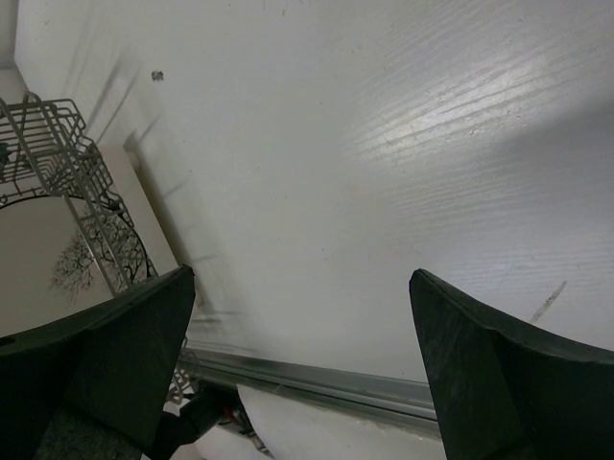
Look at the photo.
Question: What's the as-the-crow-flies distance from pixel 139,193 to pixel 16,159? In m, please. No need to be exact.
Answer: around 0.30 metres

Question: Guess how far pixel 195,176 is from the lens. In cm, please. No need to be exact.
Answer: around 47 centimetres

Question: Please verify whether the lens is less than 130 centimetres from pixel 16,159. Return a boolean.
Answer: true

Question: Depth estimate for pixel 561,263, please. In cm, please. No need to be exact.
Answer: around 22 centimetres

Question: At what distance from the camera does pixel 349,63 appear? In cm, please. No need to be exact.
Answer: around 26 centimetres

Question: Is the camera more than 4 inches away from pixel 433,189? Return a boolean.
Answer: true

